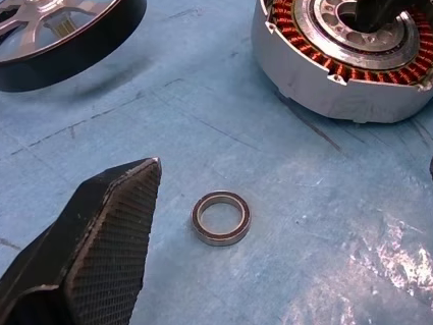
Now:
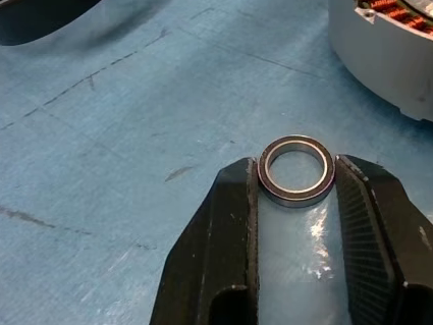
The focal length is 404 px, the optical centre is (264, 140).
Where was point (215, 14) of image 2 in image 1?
[183, 85]
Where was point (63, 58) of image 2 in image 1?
[50, 107]
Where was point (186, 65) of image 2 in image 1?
[154, 127]
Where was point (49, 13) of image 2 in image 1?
[45, 73]
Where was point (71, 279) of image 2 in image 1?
hidden
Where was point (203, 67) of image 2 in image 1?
[167, 130]
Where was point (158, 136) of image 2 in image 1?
hidden
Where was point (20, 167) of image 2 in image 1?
[4, 199]
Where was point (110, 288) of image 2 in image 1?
hidden
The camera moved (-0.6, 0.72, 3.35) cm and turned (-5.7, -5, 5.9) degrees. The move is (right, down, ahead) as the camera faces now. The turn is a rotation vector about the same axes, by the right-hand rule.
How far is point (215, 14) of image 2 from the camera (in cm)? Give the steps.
Same point in image 1: (183, 85)
Lens distortion: small
With the camera's turn undone = (183, 85) rotated by (5.7, 5, -5.9) degrees = (211, 51)
Disparity in y = 51 − 14 = 37 px
Pixels from centre = 51 − 140 = -89 px
Depth = (focal length × move down − pixels from centre × move ahead) ÷ disparity = (404 × 0.72 − (-89) × 3.35) ÷ 37 = (290.88 − (-298.15)) ÷ 37 = 589.03 ÷ 37 = 15.9 cm
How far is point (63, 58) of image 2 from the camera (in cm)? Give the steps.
Same point in image 1: (50, 107)
Lens distortion: small
With the camera's turn undone = (50, 107) rotated by (5.7, 5, -5.9) degrees = (87, 88)
Disparity in y = 88 − 58 = 30 px
Pixels from centre = 88 − 140 = -52 px
Depth = (focal length × move down − pixels from centre × move ahead) ÷ disparity = (404 × 0.72 − (-52) × 3.35) ÷ 30 = (290.88 − (-174.2)) ÷ 30 = 465.08 ÷ 30 = 15.5 cm
